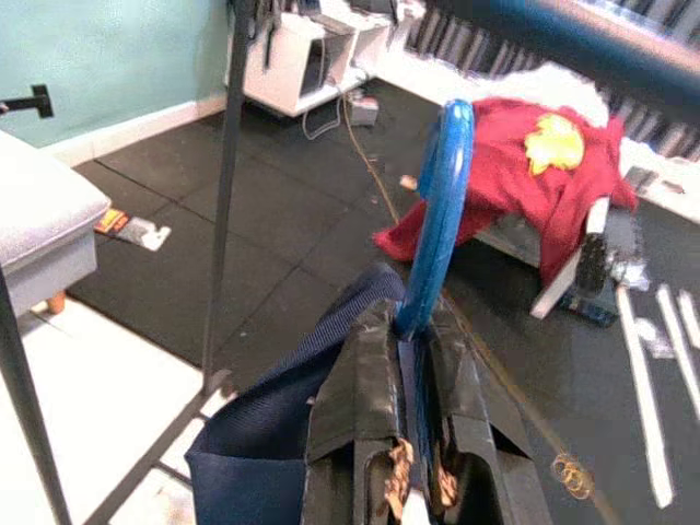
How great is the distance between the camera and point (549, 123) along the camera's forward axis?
1.339 m

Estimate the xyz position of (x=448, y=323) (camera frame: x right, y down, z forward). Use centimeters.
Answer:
(1.8, 1.2, 8.3)

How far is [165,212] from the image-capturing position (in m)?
1.345

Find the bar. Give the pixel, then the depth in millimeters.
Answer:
(570, 38), 128 millimeters

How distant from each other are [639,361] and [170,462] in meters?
1.490

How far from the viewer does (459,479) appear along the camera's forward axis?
65 mm

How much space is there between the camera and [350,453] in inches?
2.50

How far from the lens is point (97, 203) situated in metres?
0.841

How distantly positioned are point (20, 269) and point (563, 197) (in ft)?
4.077

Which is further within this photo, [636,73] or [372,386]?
[636,73]

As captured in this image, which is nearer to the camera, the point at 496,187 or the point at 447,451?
the point at 447,451

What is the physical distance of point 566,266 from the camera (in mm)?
1227

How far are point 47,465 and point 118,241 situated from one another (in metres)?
0.864

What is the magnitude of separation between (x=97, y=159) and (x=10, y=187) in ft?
2.312

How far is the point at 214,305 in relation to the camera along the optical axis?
2.292 ft

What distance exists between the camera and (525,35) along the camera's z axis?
0.133 m

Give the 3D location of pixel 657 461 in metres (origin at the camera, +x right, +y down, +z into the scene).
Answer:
(0.836, 0.556, 1.200)

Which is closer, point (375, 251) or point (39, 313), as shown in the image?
point (39, 313)
